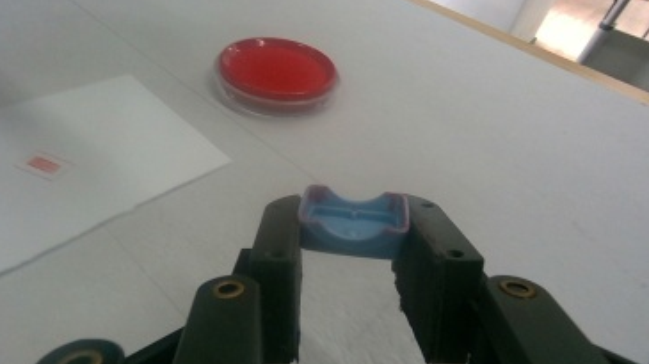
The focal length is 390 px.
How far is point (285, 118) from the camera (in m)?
0.231
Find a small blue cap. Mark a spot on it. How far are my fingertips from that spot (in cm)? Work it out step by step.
Where the fingertips would meet: pixel (344, 228), depth ≈ 11.2 cm
Small blue cap: pixel (352, 222), depth ≈ 8.1 cm
Forward = object depth − fingertip depth = 8.1 − 11.2 = -3.1 cm
Right of the fingertips ≈ -0.1 cm
Down from the fingertips ≈ -0.3 cm
Total distance = √(forward² + right² + down²) = √((-3.1)² + (-0.1)² + (-0.3)²) = 3.1 cm
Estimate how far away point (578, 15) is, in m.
2.654
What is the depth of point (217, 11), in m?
0.324
